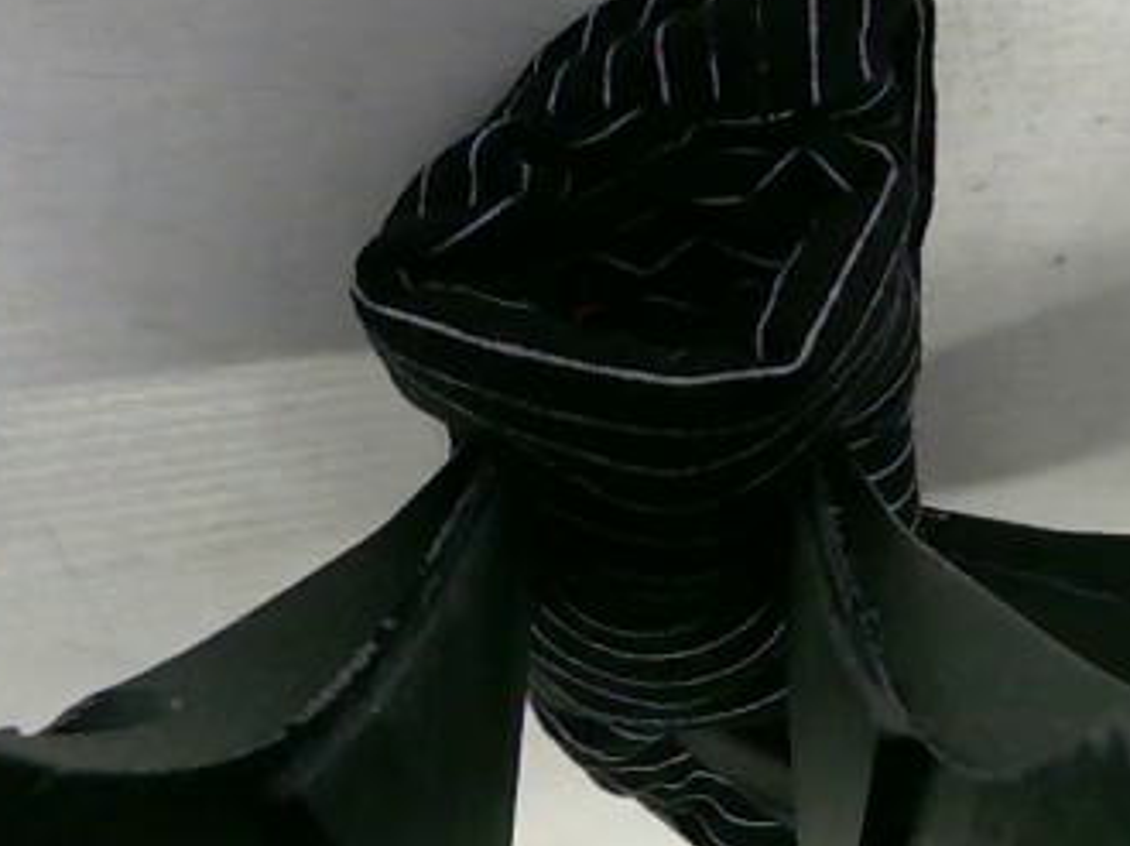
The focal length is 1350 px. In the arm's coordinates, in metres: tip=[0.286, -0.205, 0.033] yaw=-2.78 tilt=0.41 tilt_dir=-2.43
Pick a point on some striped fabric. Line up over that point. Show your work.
Striped fabric: at (645, 289)
Spot straight below the gripper: (666, 444)
Gap right in the picture ≈ -0.001 m
Gap up in the picture ≈ 0.023 m
Picture right, in the arm's axes = (cos(yaw), sin(yaw)) = (cos(-2.78), sin(-2.78)) = (-0.935, -0.354)
Picture up, in the arm's axes = (-sin(yaw), cos(yaw)) = (0.354, -0.935)
Move = gap right × picture right + gap up × picture up = -0.001 × (-0.935, -0.354) + 0.023 × (0.354, -0.935) = (0.009, -0.021) m
New position = tip + move = (0.286, -0.205) + (0.009, -0.021) = (0.295, -0.226) m
Length of the move = √(0.009² + (-0.021)²) = 0.023 m
Already lined up (within 0.02 m)? 0.023 ≥ 0.02, so no
